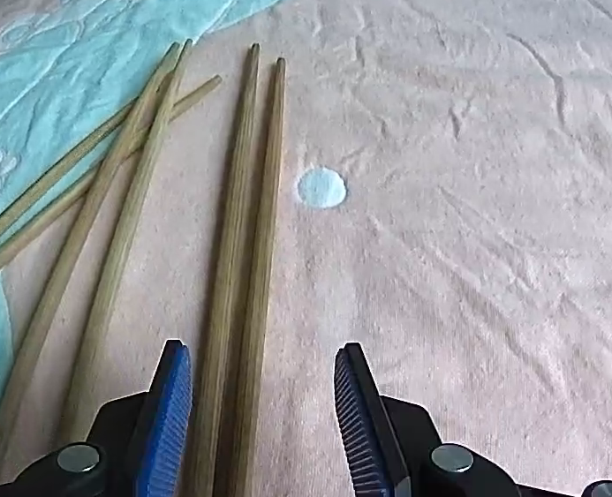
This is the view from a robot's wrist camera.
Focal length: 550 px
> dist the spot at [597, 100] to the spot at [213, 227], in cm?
19.1
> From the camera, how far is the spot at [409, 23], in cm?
28.8
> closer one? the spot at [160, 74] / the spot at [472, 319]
spot at [472, 319]
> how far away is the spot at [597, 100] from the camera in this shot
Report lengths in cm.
23.1
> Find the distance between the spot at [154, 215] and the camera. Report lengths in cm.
21.2
